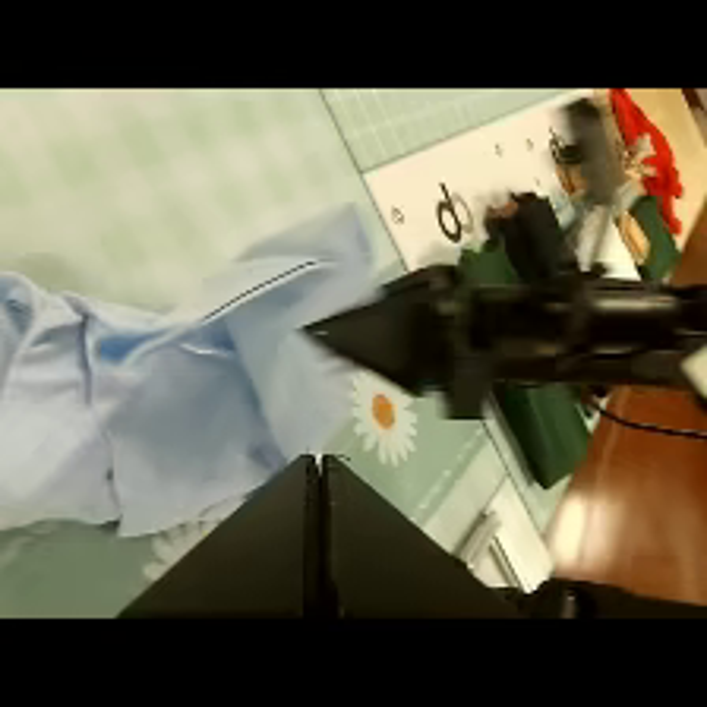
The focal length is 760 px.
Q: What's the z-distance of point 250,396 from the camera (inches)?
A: ~28 in
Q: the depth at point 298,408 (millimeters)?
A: ~747 mm
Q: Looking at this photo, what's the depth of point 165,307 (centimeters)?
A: ~65 cm
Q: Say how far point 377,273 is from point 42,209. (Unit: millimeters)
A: ~437 mm
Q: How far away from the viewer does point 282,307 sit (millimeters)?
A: ~766 mm
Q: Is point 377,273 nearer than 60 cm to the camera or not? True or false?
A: false
